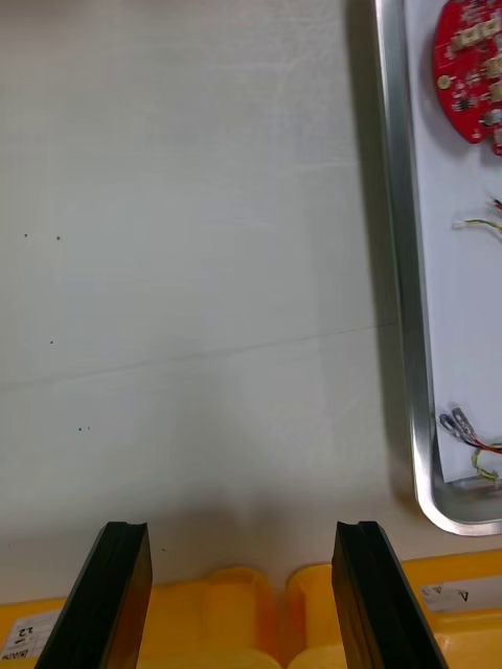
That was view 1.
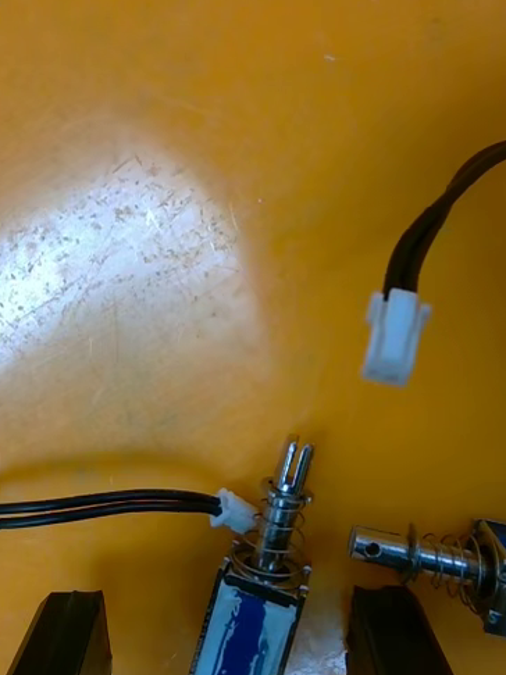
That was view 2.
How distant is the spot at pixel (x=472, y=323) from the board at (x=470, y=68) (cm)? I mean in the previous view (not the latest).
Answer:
13.6 cm
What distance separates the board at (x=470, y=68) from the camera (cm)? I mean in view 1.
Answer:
20.7 cm
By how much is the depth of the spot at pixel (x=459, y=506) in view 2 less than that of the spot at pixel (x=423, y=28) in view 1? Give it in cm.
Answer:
10.3 cm
